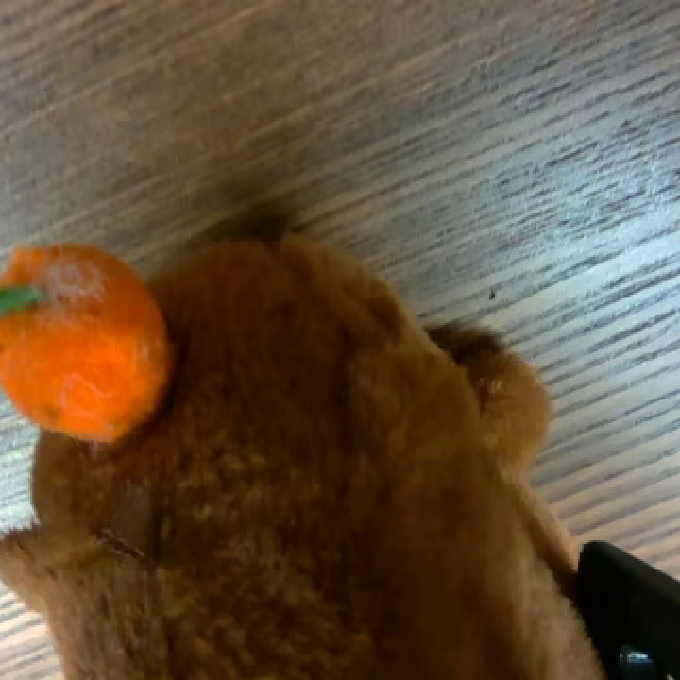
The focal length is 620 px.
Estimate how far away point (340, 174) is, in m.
0.103
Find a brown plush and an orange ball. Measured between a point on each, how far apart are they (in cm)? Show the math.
Brown plush: at (308, 535), depth ≈ 7.5 cm
Orange ball: at (78, 356), depth ≈ 7.3 cm
Offset across the image ≈ 3.5 cm
Depth offset = 7.5 - 7.3 = 0.2 cm
Straight-line distance = √(offset across the image² + depth offset²) = √(3.5² + 0.2²) = 3.5 cm
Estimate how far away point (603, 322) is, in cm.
12.3
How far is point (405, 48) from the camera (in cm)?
9.4
